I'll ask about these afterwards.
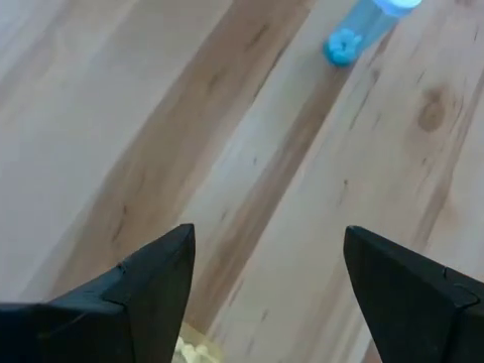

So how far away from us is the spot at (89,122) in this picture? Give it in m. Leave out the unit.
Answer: 0.169
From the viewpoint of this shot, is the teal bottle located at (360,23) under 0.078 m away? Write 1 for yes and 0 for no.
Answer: 0
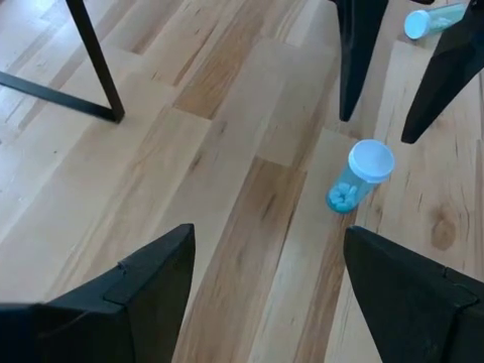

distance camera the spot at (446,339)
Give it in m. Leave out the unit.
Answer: 0.062
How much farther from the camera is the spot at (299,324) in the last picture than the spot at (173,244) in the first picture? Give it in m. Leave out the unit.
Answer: 0.114
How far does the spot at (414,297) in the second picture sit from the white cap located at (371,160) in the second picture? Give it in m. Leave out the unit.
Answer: 0.131
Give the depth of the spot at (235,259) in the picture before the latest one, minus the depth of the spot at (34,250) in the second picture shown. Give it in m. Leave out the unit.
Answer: -0.037
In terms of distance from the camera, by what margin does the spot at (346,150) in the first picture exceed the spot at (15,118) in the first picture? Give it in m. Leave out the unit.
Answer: 0.039
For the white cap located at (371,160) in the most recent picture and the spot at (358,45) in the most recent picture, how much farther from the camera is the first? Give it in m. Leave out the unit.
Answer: 0.036
